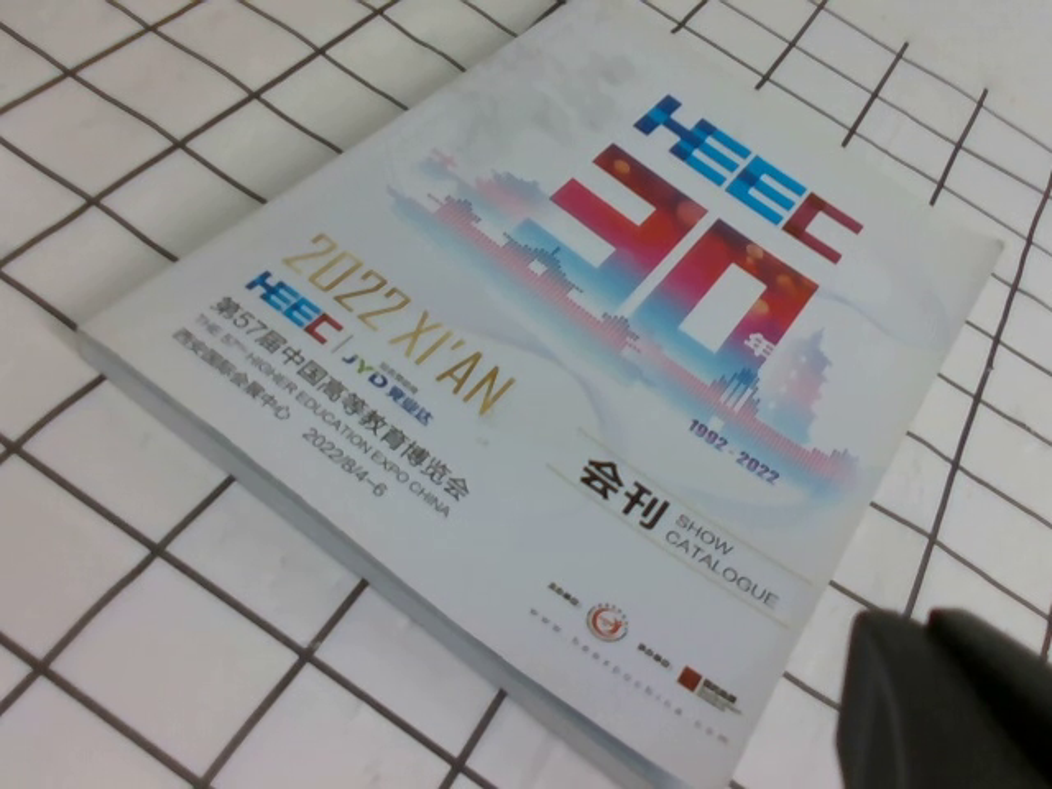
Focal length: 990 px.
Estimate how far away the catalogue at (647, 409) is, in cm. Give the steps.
True span ≈ 21.0 cm
Edges: (298, 187), (850, 538)
Span in pixels = √((850 - 298)² + (538 - 187)²) = 654 px
Depth = focal length × true span / span in pixels = 990 × 21.0 / 654 = 31.8 cm
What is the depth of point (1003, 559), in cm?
35.2
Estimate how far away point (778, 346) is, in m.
0.356
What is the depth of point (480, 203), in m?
0.351
